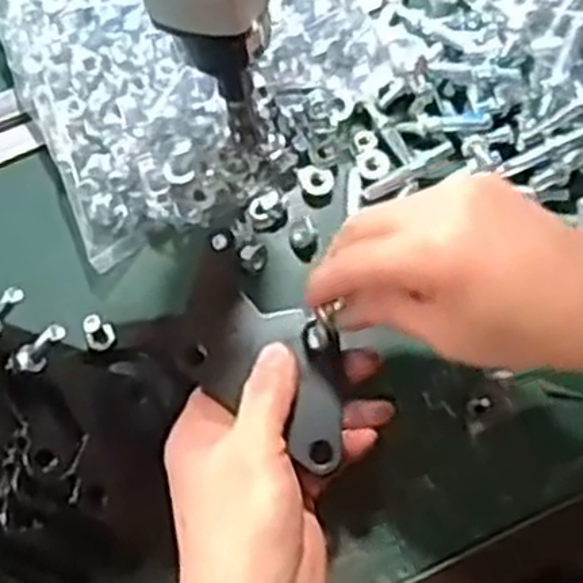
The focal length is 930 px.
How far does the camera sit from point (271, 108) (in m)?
0.48

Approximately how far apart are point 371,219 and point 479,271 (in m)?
0.05

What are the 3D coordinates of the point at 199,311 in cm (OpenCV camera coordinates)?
(-4.3, 0.8, 43.4)

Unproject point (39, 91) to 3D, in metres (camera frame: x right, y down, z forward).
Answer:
(-0.131, -0.104, 0.465)

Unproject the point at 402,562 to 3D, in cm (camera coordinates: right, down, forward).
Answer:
(4.7, 11.7, 44.5)

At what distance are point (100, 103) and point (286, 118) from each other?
3.81 inches

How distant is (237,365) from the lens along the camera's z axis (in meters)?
0.42

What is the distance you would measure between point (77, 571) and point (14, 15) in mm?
282

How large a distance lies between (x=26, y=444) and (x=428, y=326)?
17.9 centimetres

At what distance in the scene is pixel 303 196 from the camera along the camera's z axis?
0.49 meters

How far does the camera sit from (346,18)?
18.70 inches

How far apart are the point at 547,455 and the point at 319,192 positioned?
16.3 cm

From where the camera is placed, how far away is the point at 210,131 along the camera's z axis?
0.46m

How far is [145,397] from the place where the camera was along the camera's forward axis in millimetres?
453

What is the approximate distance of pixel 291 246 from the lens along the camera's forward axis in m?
0.48

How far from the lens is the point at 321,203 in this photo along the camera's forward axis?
1.590 ft

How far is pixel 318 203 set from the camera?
48.5cm
